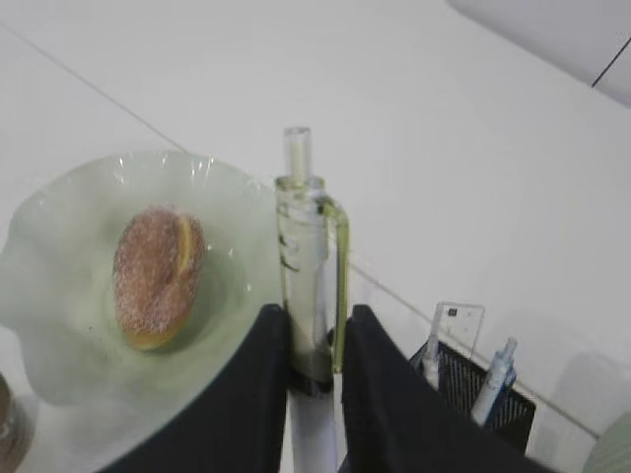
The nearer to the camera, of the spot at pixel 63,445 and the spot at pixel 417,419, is the spot at pixel 417,419.
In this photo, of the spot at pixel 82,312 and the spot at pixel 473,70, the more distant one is the spot at pixel 473,70.
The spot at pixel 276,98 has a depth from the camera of twenty-three inches.
